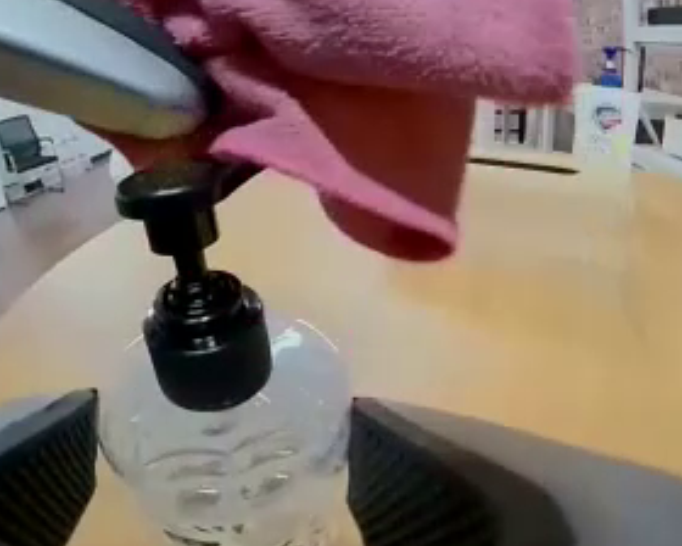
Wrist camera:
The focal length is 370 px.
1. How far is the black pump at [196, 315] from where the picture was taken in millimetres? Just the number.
57
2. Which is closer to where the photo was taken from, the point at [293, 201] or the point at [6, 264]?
point at [293, 201]
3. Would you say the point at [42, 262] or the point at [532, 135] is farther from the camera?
point at [532, 135]
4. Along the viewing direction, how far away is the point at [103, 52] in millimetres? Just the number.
70
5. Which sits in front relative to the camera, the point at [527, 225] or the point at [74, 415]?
point at [74, 415]
